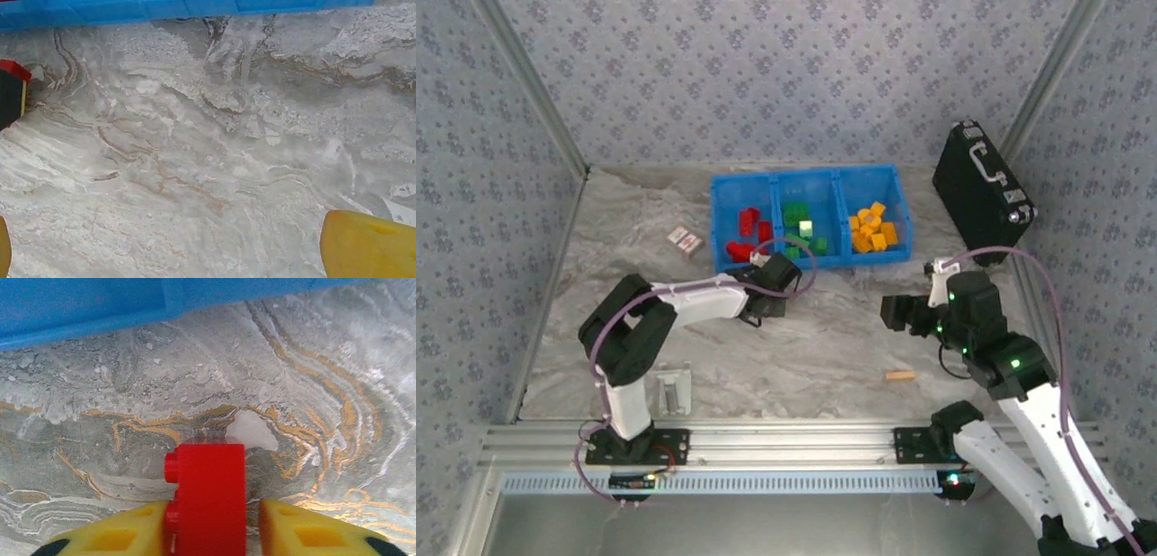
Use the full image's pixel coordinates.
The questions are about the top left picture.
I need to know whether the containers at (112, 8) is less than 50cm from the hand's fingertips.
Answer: yes
